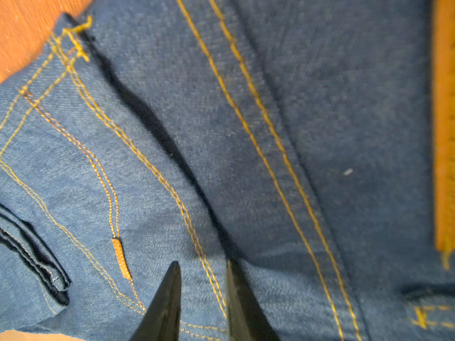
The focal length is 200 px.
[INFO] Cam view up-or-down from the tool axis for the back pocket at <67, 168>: Up
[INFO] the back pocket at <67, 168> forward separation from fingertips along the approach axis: 2 inches
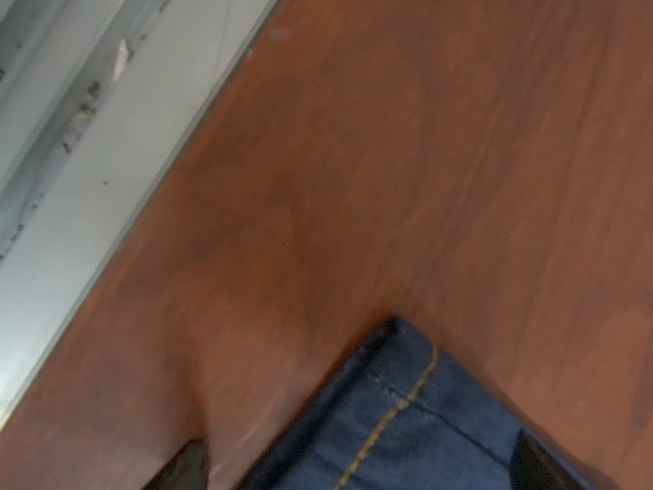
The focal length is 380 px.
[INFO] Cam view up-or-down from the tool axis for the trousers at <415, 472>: Down
